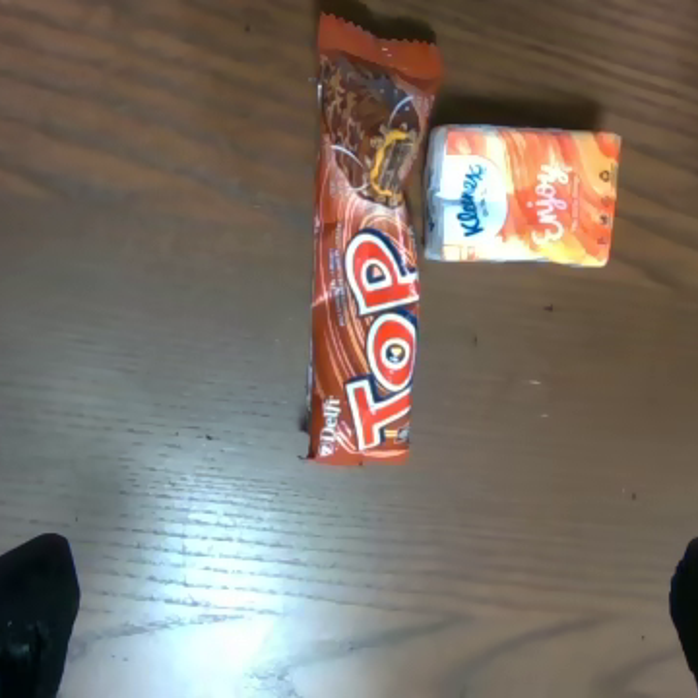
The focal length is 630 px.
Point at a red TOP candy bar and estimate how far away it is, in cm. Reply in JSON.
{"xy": [367, 293], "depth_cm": 25.0}
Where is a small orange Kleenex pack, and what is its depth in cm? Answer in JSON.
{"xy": [522, 196], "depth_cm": 24.4}
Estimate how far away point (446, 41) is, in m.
0.249
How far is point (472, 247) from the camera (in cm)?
24.8
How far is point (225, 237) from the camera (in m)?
0.252
